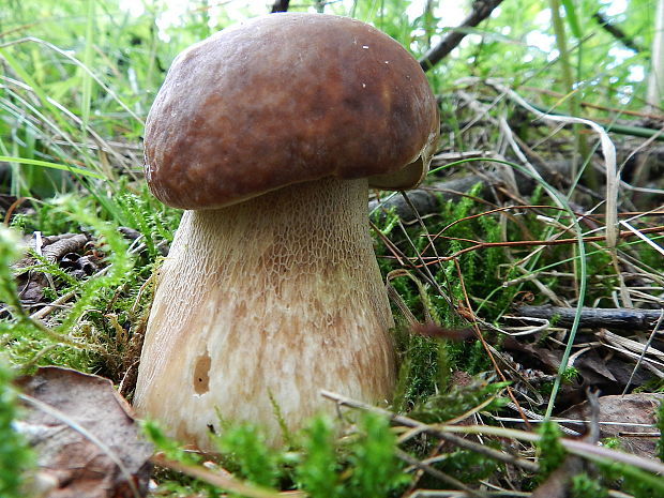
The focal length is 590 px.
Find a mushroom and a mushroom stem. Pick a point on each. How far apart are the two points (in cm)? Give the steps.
Mushroom: at (275, 220), depth ≈ 17.3 cm
Mushroom stem: at (268, 313), depth ≈ 16.6 cm
Difference in the image plane ≈ 2.7 cm
Depth difference = 17.3 − 16.6 = 0.7 cm
Total distance = √(difference in the image plane² + depth difference²) = √(2.7² + 0.7²) = 2.8 cm
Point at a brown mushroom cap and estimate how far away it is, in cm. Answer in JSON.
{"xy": [288, 112], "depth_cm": 14.6}
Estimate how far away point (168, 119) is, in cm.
15.8
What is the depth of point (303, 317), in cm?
16.7
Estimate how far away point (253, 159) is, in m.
0.15
